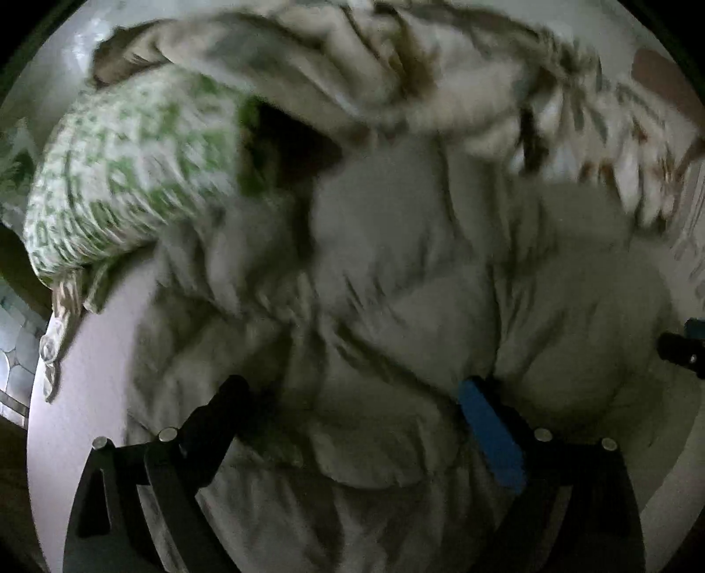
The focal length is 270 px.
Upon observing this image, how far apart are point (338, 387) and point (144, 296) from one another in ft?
0.995

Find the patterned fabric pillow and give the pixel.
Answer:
(132, 168)

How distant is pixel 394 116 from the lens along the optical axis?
0.701ft

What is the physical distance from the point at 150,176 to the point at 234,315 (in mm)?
159

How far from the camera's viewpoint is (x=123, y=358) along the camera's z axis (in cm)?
23.3

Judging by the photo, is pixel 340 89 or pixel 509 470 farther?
pixel 340 89

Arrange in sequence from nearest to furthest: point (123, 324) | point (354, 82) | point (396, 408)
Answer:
1. point (396, 408)
2. point (354, 82)
3. point (123, 324)

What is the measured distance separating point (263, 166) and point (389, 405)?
21.8 cm

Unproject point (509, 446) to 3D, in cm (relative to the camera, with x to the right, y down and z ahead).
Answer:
(5.2, 4.7, 6.9)

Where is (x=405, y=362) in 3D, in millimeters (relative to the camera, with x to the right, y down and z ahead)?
(26, 29, 129)

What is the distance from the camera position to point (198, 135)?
16.1 cm

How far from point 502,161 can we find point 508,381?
0.864ft

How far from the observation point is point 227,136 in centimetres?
16.7

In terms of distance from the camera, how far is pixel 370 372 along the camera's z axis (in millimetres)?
129

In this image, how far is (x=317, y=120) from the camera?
7.90 inches

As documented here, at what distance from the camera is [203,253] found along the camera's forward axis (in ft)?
0.530

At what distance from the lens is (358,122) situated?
0.685ft

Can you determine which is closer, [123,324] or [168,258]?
[168,258]
